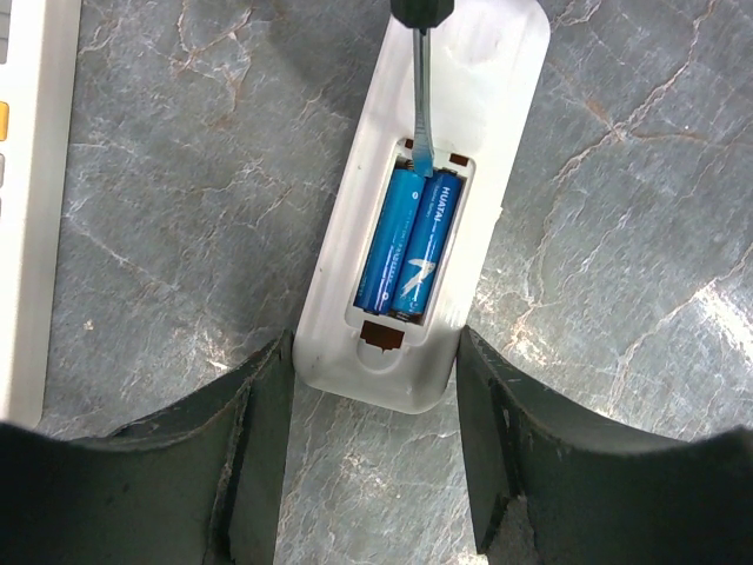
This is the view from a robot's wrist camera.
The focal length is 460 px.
Best lateral move for the gripper to clear the remote control @ [500, 141]: left.
The answer for where the batteries @ [401, 241] is vertically in the image relative to the remote control @ [500, 141] is down.
In the image, the sideways direction toward the screwdriver @ [420, 94] for the gripper is right.
Vertical direction of the screwdriver @ [420, 94] from the batteries @ [401, 241] in the frame: up
